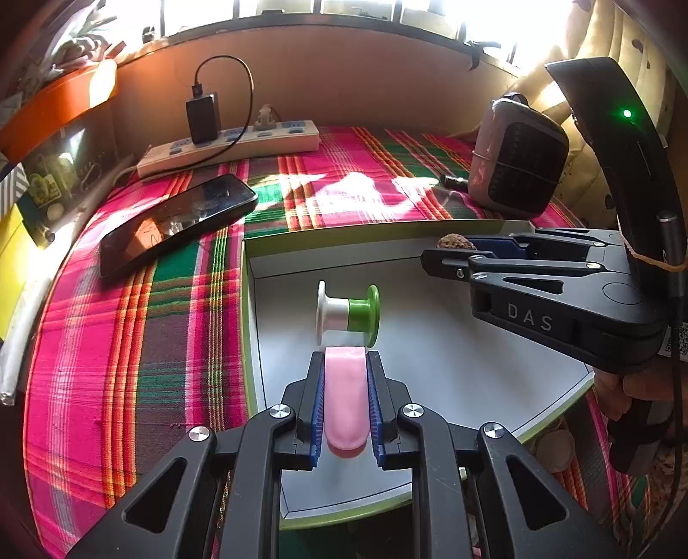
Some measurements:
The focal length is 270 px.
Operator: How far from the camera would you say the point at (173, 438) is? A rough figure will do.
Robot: Measured from the camera, the point at (173, 438) is 10 centimetres away.
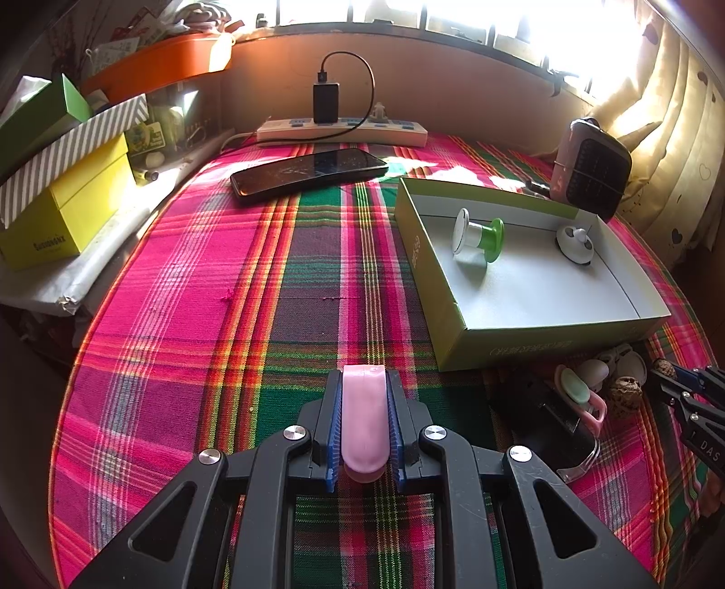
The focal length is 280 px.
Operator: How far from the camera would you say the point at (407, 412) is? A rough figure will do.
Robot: Measured from the camera, the point at (407, 412) is 9 centimetres away.
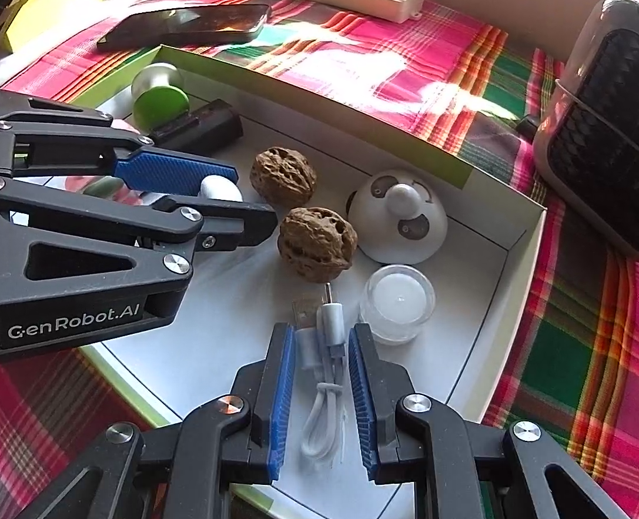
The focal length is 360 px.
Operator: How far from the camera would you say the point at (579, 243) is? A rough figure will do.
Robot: Measured from the camera, the point at (579, 243) is 17 centimetres away.
